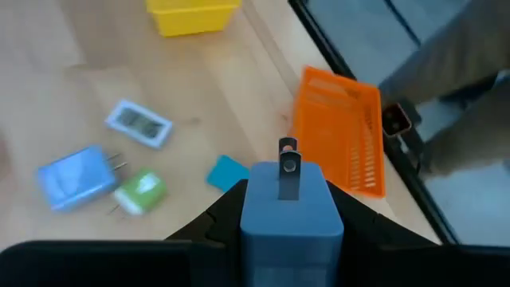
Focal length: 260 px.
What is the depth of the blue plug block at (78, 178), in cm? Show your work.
Real size: about 4.8 cm
Edge pixels: (68, 156), (89, 201)
Apparent size = sqrt((89 - 68)^2 + (201 - 156)^2) = 50 px
Distance = focal length * real size / apparent size = 260 * 4.8 / 50 = 25.0 cm
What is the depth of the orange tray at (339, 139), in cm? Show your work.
Real size: about 12.1 cm
Edge pixels: (293, 122), (382, 140)
Apparent size = sqrt((382 - 293)^2 + (140 - 122)^2) = 91 px
Distance = focal length * real size / apparent size = 260 * 12.1 / 91 = 34.6 cm
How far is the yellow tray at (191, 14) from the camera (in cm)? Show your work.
Real size: about 10.1 cm
Edge pixels: (153, 18), (229, 18)
Apparent size = 229 - 153 = 76 px
Distance = focal length * real size / apparent size = 260 * 10.1 / 76 = 34.6 cm
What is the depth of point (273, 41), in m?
0.41
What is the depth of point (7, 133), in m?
0.27
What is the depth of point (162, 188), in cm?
26.1
